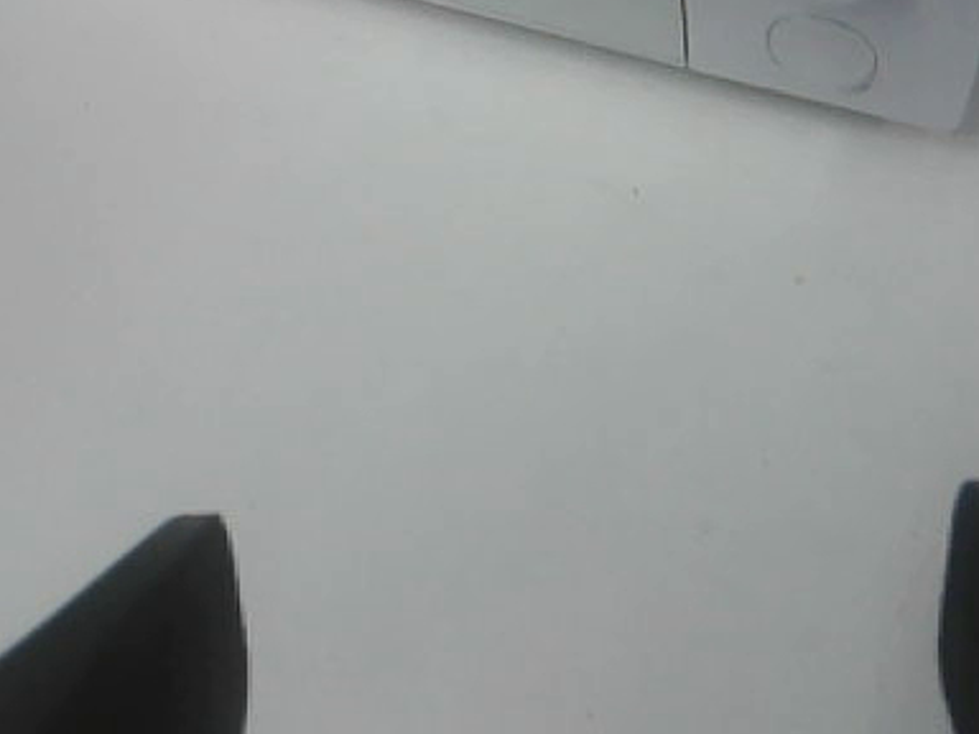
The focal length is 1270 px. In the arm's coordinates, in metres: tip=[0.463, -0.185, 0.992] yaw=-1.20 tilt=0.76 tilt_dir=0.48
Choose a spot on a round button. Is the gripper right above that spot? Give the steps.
Round button: at (822, 52)
Where the gripper would land: (631, 722)
Offset right in the picture ≈ 0.064 m
Offset up in the picture ≈ 0.197 m
Picture right, in the arm's axes = (cos(yaw), sin(yaw)) = (cos(-1.20), sin(-1.20)) = (0.362, -0.932)
Picture up, in the arm's axes = (-sin(yaw), cos(yaw)) = (0.932, 0.362)
Move = offset right × picture right + offset up × picture up = 0.064 × (0.362, -0.932) + 0.197 × (0.932, 0.362) = (0.207, 0.012) m
Goal = tip + move = (0.463, -0.185) + (0.207, 0.012) = (0.670, -0.173) m
Distance to move = √(0.207² + 0.012²) = 0.207 m
Lined up (within 0.02 m)? 0.207 ≥ 0.02, so no
